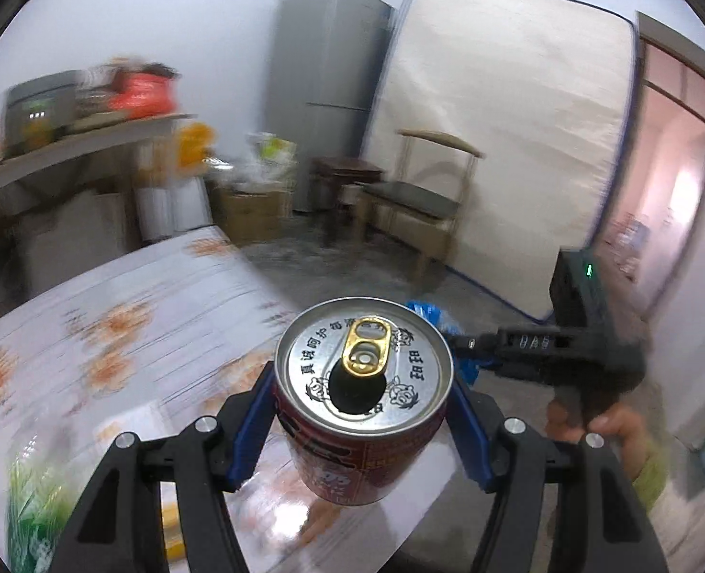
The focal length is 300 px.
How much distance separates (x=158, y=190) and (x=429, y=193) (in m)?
1.391

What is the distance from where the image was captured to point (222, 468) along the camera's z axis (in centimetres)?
6.1

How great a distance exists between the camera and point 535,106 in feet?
3.386

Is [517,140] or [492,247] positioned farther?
[492,247]

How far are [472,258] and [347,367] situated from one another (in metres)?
1.550

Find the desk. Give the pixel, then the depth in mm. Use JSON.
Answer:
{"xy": [116, 332], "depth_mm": 301}

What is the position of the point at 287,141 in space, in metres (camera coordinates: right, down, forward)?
(-0.398, -0.889, 1.620)

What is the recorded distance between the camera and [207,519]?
0.042 m

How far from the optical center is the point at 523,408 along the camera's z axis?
0.874m

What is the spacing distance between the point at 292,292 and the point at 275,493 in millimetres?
1058

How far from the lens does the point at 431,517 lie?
0.537m

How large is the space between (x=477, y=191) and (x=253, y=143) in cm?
156.1

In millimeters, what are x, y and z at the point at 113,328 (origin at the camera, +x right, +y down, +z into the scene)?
(-330, 55, 305)

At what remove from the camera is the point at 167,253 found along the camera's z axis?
18.64 inches

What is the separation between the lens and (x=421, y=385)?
0.302 ft

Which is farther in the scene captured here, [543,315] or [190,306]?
[543,315]

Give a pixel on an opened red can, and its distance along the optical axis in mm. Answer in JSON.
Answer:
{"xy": [363, 394], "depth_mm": 88}

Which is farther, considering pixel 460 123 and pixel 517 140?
pixel 460 123

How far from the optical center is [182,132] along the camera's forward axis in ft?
4.488
